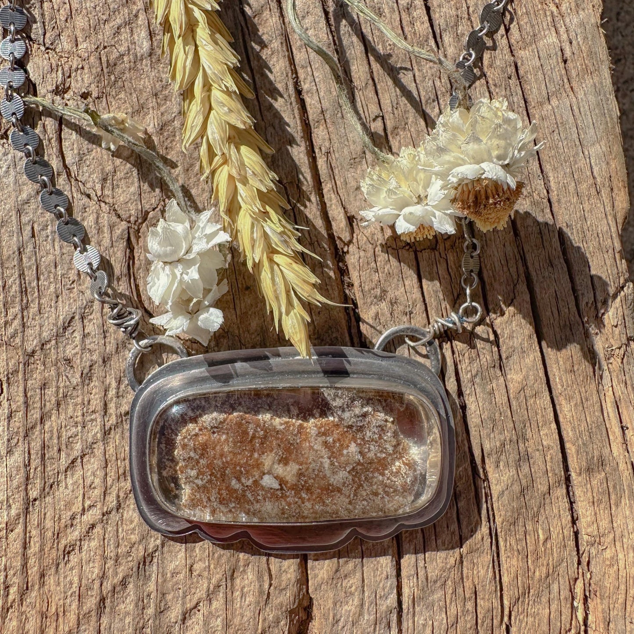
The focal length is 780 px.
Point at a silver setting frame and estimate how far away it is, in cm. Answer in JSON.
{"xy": [284, 375], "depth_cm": 9.2}
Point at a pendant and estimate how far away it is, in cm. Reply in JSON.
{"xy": [290, 446], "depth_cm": 9.2}
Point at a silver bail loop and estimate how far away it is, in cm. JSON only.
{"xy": [422, 340], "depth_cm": 9.8}
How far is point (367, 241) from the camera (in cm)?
10.0
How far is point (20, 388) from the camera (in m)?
0.098
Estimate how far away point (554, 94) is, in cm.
10.1
